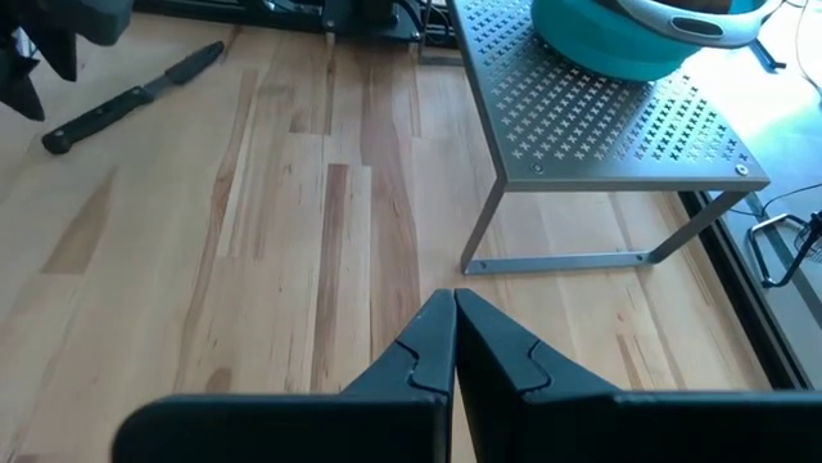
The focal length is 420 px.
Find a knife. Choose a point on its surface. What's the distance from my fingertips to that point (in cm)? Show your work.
Where the fingertips would meet: pixel (459, 303), depth ≈ 10.9 cm
Knife: pixel (141, 95), depth ≈ 42.5 cm
Forward = object depth - fingertip depth = 42.5 - 10.9 = 31.6 cm
Right of the fingertips ≈ -29.6 cm
Down from the fingertips ≈ -15.9 cm
Total distance = √(forward² + right² + down²) = √(31.6² + (-29.6)² + (-15.9)²) = 46.1 cm
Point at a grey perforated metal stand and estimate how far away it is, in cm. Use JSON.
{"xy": [588, 133], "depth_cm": 31.0}
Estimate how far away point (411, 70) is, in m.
0.533
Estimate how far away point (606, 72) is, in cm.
33.3
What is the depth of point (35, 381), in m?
0.284
